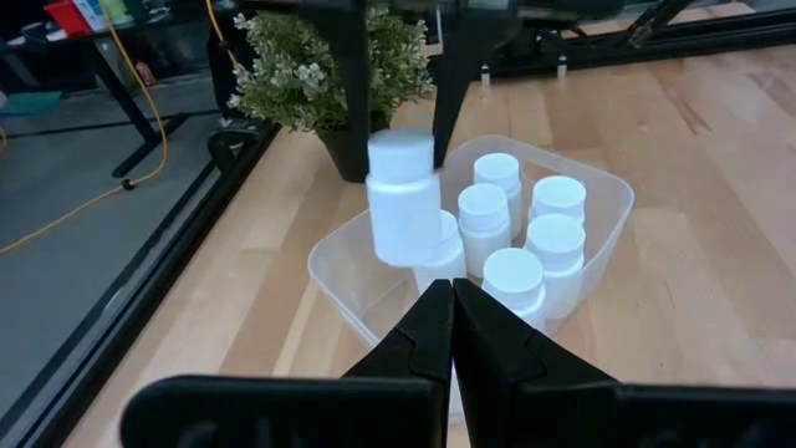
Operator: Does the bottle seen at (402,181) measure narrower than 7 centimeters? (yes/no)
Robot: Yes
Operator: With respect to the camera, is the bottle moved farther or closer when it's brought to the translucent basket seen at (371,290)?
Robot: Farther
Operator: From the camera's viewpoint, does the bottle sit closer or farther than the pot seen at (332,137)?
Robot: Closer
Operator: For moving the pot seen at (332,137) to the translucent basket seen at (371,290), state the direction in the image: up or down.
Robot: Down
Operator: Within the camera frame, is the bottle situated up or down from the translucent basket seen at (371,290)?
Robot: Up
